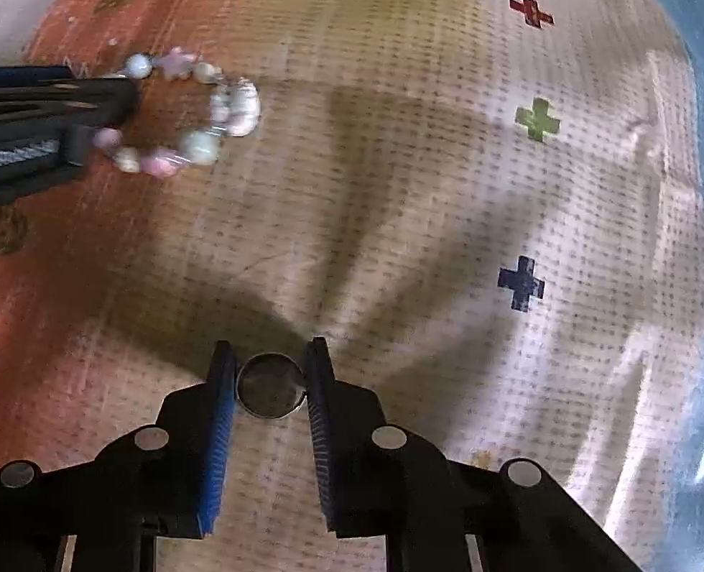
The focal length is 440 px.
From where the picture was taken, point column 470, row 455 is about 0.118 m away.
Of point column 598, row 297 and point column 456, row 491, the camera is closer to point column 456, row 491.
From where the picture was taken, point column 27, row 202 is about 0.133 m away.
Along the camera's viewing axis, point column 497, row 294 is 0.127 m out.
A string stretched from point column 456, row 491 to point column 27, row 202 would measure 0.168 m.
